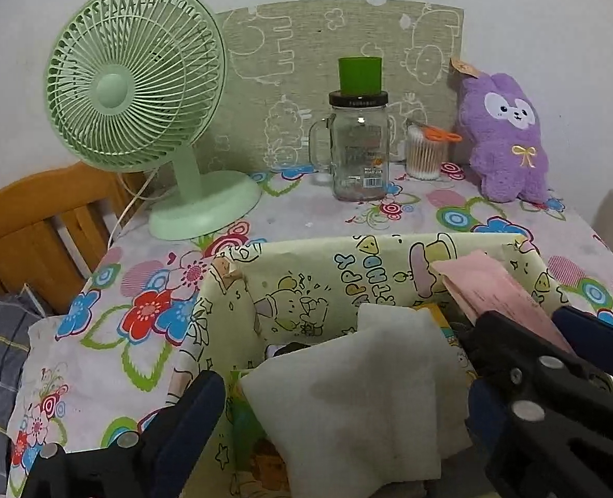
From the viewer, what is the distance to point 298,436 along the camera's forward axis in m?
0.104

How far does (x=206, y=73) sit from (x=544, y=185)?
46.0 centimetres

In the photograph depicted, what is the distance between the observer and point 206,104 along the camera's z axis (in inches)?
11.44

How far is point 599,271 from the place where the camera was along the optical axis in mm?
256

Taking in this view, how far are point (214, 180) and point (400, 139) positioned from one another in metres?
0.301

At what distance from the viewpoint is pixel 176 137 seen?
302 millimetres

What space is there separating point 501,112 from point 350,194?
0.834 feet

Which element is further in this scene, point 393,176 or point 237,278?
point 393,176

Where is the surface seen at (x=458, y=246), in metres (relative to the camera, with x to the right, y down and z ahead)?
(0.089, -0.003, 0.173)

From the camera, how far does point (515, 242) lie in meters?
0.168

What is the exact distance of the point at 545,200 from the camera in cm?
37.5

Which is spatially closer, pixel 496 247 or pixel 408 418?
pixel 408 418

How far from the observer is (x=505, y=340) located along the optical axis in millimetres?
89

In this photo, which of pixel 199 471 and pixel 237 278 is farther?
pixel 237 278

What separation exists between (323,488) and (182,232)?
356mm

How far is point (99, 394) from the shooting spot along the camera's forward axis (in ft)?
0.708

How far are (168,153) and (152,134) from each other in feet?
0.119

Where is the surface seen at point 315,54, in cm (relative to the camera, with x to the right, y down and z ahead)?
(0.4, -29.6, 42.0)

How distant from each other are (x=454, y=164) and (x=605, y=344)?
0.474m

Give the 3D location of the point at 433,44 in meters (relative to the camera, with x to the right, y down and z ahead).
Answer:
(0.182, -0.326, 0.394)

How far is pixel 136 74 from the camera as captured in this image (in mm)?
232

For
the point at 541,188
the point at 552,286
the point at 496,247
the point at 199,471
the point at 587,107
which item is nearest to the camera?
the point at 199,471

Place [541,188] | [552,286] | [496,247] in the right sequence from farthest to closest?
[541,188] → [496,247] → [552,286]
